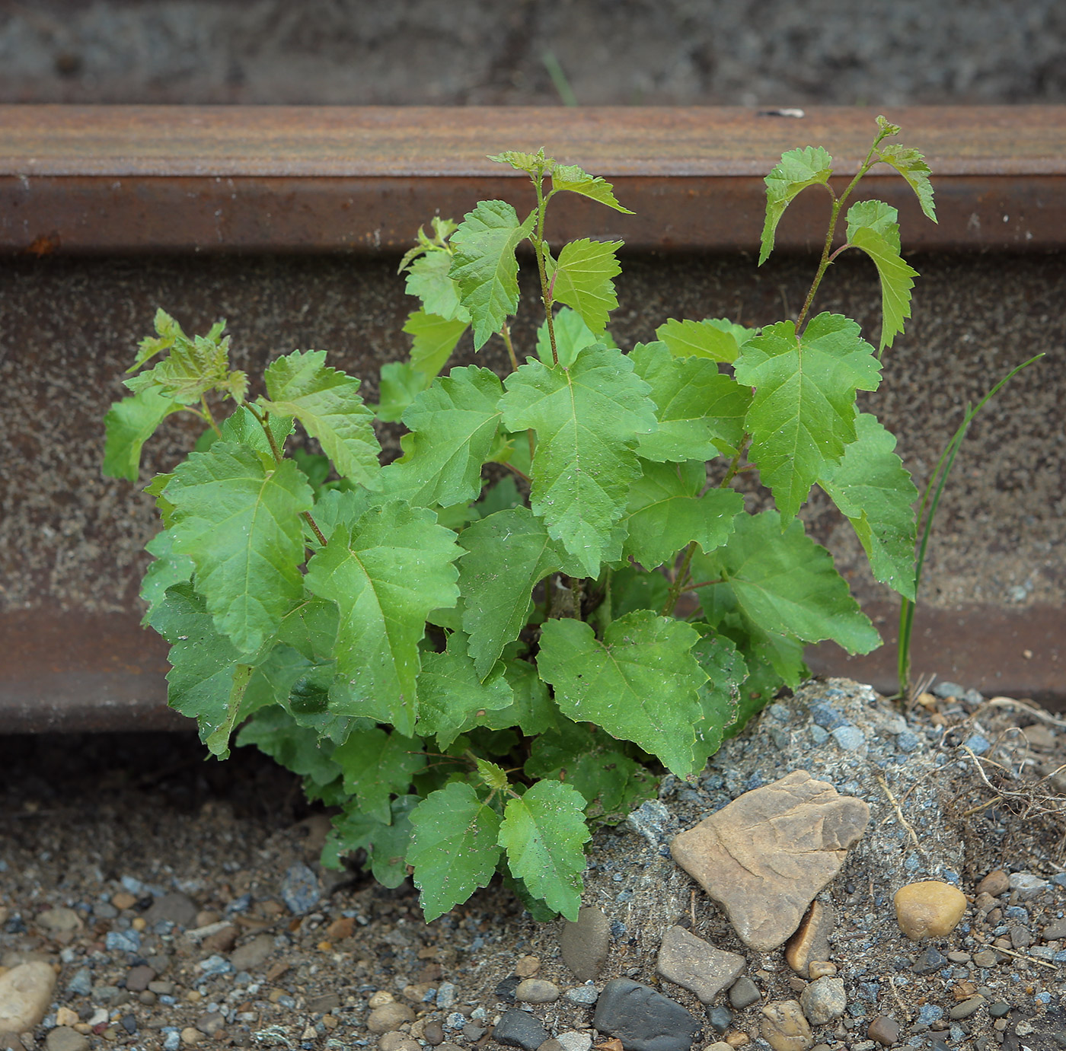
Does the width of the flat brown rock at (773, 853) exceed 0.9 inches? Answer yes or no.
Yes
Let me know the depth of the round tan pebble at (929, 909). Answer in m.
Roughly 0.437 metres from the viewpoint.
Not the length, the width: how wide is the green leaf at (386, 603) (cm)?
Somewhere near 3.6 centimetres.
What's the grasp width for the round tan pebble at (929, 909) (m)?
I'd put it at 0.020 metres.
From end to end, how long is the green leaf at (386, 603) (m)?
I make the green leaf at (386, 603) about 0.054 metres.
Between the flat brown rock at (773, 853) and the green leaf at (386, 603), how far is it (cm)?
That's roughly 13.9 centimetres.
